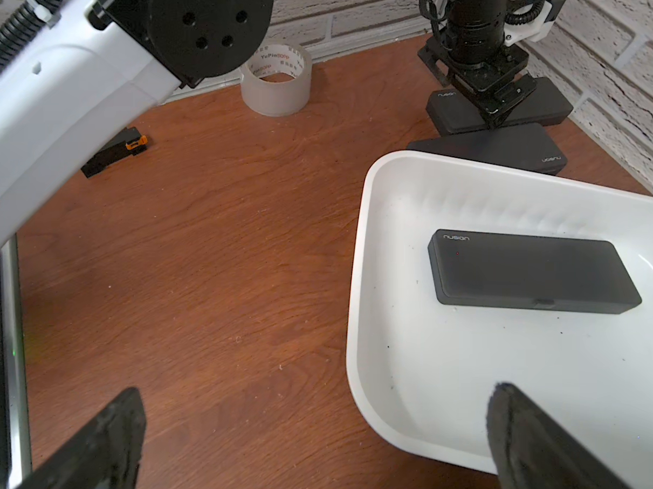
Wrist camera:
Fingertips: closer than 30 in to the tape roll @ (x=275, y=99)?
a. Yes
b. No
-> a. Yes
